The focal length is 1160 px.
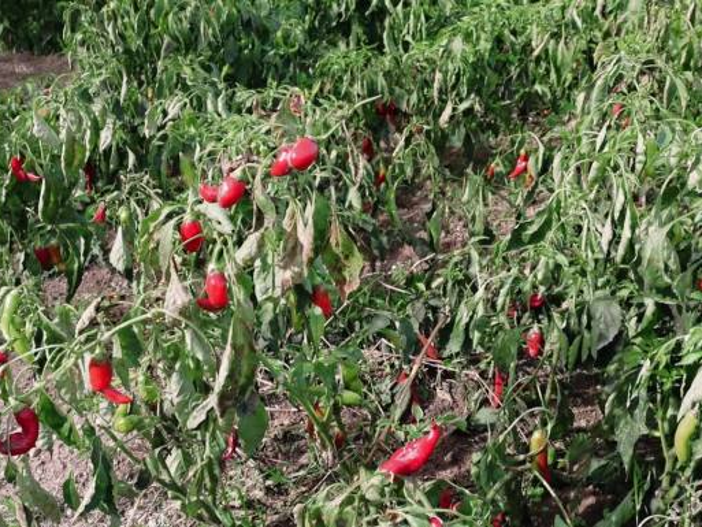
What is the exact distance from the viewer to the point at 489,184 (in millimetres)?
3538

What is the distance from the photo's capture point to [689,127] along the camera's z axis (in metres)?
2.46

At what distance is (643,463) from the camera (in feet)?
7.57

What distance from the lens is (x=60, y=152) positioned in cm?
261

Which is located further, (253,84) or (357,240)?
(253,84)

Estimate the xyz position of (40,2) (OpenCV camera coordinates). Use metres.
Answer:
(-1.70, -1.43, 6.37)

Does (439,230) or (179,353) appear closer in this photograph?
(179,353)

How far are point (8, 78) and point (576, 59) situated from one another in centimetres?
346

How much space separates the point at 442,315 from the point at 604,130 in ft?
2.21

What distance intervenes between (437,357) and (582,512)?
1.63 ft

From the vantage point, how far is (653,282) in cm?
206

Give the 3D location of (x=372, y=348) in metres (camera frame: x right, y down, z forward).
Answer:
(0.06, 0.23, 3.11)

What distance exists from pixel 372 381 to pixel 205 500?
774mm

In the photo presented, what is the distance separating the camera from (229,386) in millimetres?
1715

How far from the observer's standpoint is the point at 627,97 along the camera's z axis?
8.28 feet

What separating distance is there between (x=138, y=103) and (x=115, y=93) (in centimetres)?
9

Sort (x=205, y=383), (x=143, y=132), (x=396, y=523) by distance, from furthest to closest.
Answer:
(x=143, y=132)
(x=205, y=383)
(x=396, y=523)

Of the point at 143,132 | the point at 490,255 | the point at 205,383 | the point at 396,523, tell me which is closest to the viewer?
the point at 396,523

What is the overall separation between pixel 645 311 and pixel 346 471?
0.73 metres

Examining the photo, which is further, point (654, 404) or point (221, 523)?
point (221, 523)

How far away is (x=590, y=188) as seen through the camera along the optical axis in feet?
7.41

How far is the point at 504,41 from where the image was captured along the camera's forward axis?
142 inches

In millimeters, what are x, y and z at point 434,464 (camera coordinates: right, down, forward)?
(214, 516, 2964)
